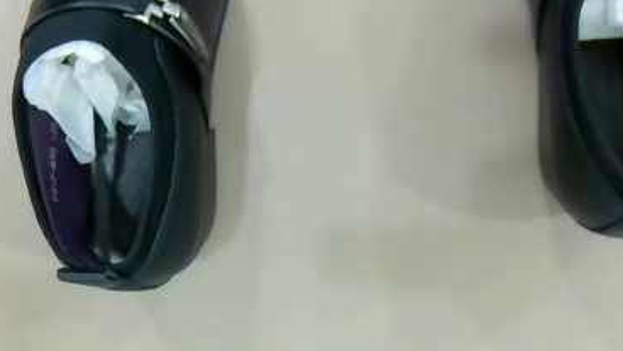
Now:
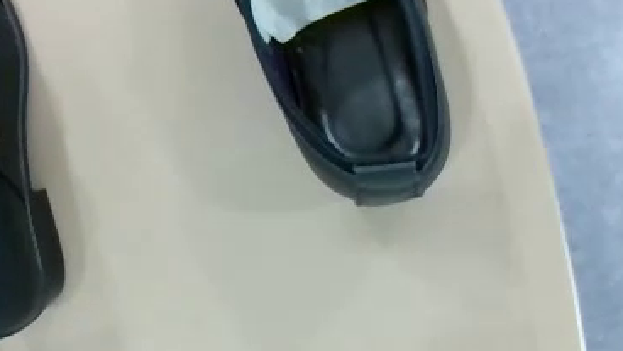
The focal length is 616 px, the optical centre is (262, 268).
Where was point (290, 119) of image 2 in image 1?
[579, 135]
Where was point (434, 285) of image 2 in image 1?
[591, 319]
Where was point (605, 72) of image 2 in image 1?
out of view
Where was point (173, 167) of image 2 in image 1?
[373, 141]
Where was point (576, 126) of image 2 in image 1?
hidden
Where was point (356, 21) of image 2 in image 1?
[612, 53]
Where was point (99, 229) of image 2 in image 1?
[267, 187]
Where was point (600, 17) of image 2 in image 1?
out of view
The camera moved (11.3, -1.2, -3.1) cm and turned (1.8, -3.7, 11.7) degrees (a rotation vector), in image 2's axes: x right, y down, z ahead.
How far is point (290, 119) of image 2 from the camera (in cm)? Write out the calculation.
Match in image 1: (579, 135)
Lens distortion: too large to triangulate
Depth by eye ≈ 23.9 cm
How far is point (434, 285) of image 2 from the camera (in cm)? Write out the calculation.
Match in image 1: (591, 319)
Lens distortion: too large to triangulate
Depth by eye ≈ 33.0 cm
